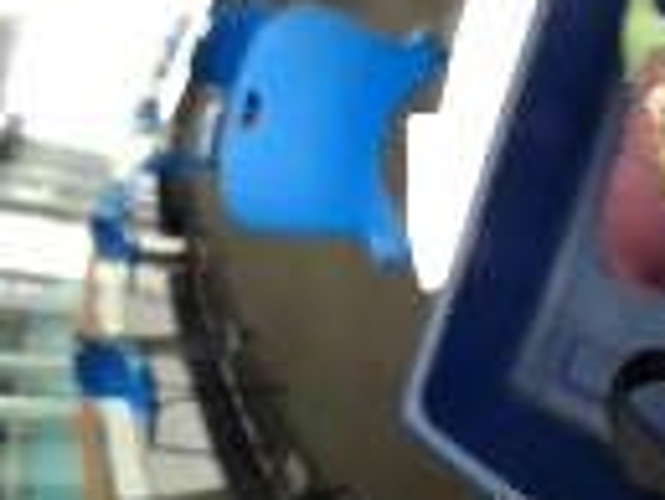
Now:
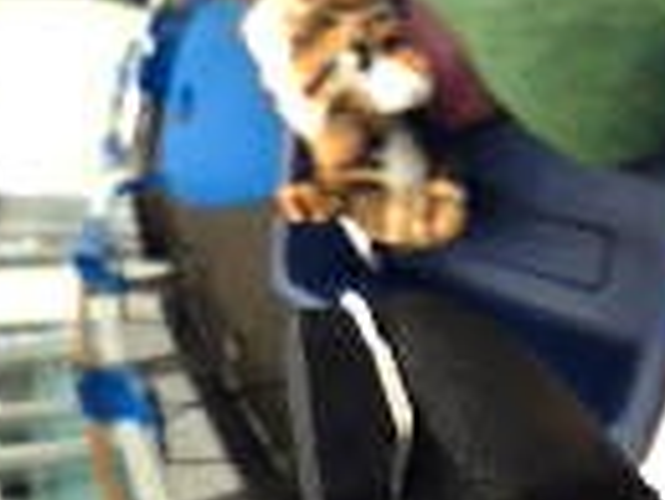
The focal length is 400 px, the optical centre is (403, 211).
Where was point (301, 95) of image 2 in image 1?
moved
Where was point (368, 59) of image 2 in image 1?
moved
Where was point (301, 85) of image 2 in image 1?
moved
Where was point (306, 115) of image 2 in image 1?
moved
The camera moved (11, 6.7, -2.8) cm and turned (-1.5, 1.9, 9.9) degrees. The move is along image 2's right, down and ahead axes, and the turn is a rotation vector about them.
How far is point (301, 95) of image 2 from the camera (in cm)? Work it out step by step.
Match in image 1: it moved, so can't triangulate
Depth by eye ≈ 22.9 cm
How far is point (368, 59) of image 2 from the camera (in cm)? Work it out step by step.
Match in image 1: it moved, so can't triangulate
Depth by eye ≈ 23.0 cm
